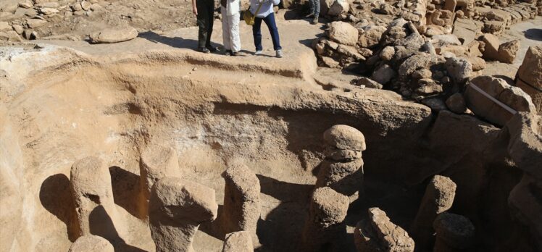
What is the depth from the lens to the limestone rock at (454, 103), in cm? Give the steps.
Edge pixels: (445, 103), (466, 103)
Real size across the view ≈ 23.1 cm
Size in the image = 466 - 445 = 21 px
Focal length ≈ 470 px
Depth = focal length * real size / size in the image = 470 * 23.1 / 21 = 517.0 cm
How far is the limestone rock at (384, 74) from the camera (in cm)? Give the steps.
Edge pixels: (375, 81), (391, 67)
Real size across the view ≈ 27.1 cm
Size in the image = sqrt((391 - 375)^2 + (81 - 67)^2) = 21 px
Depth = focal length * real size / size in the image = 470 * 27.1 / 21 = 606.5 cm
